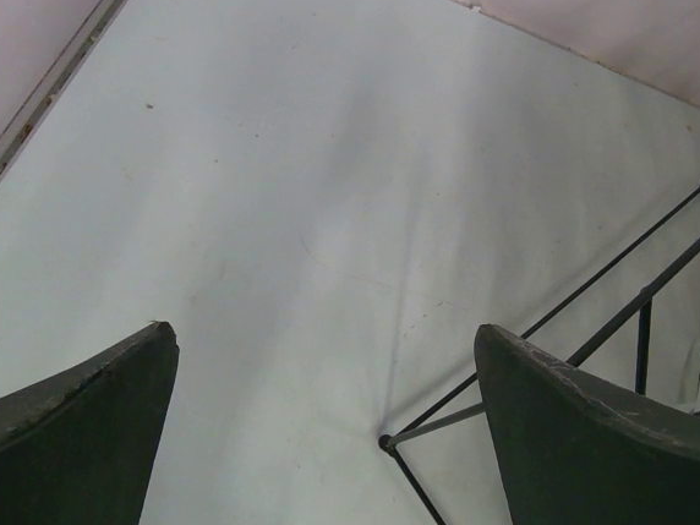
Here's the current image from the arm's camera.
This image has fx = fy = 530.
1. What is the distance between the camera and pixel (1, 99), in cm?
42.0
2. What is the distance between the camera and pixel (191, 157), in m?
0.449
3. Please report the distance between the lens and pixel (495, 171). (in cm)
54.3
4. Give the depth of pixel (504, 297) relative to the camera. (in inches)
19.0
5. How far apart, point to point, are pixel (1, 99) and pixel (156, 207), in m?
0.157
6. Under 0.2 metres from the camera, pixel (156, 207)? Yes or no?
No.
